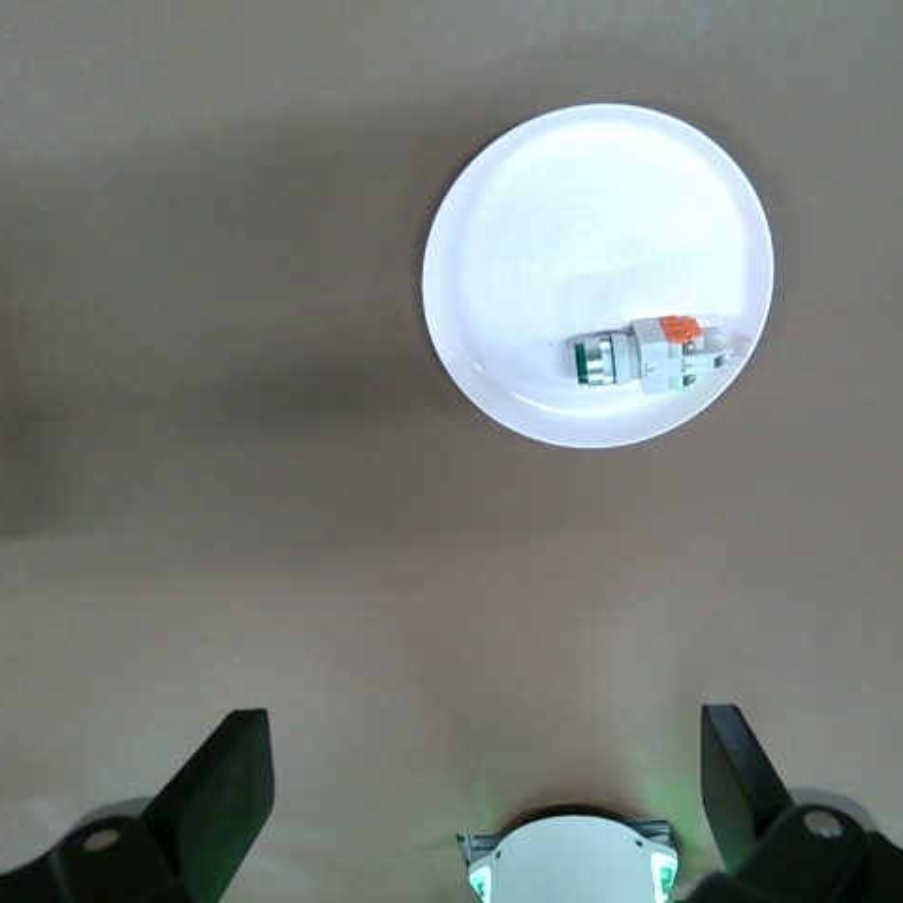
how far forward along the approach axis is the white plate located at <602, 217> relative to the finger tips About 23.3 centimeters.
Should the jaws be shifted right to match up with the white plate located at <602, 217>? Yes.
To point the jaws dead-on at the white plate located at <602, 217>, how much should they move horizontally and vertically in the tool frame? 4.8 centimeters right / 15.7 centimeters up.
